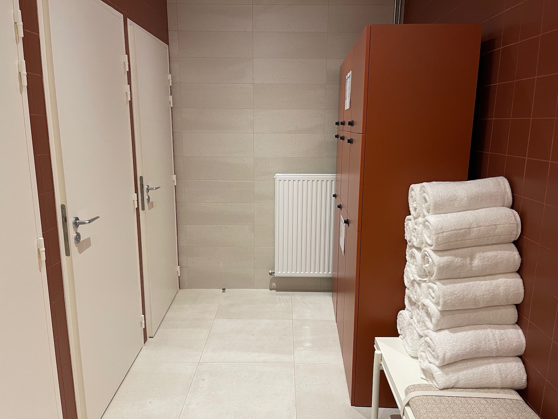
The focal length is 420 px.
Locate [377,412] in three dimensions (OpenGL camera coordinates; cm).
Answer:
(47, -98, -201)

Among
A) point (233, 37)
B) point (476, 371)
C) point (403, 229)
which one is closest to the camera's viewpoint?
point (476, 371)

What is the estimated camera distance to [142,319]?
9.21 ft

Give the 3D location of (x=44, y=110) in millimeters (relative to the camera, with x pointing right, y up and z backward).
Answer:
(-935, 394, -1660)

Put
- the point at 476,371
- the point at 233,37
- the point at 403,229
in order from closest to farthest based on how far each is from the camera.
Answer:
the point at 476,371
the point at 403,229
the point at 233,37

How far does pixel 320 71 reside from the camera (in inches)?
134

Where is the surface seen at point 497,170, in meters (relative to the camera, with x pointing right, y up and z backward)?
(0.99, 0.18, -1.89)

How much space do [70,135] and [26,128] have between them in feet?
0.95

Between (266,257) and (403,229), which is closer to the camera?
(403,229)

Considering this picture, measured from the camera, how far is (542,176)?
155cm

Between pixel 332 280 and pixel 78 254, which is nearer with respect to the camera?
pixel 78 254

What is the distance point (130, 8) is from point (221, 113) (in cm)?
111

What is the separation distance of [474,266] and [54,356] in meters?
1.77

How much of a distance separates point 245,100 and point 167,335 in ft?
6.38

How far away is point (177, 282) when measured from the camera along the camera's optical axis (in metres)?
3.77

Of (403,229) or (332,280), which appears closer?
(403,229)

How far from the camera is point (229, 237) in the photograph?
3.74 metres

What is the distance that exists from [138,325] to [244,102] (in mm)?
1918

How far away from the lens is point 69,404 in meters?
1.87

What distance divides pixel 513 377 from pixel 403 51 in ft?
4.78

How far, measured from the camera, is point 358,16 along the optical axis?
3.34m

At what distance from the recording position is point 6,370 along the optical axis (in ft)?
4.70

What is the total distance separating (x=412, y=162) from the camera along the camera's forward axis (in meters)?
1.98
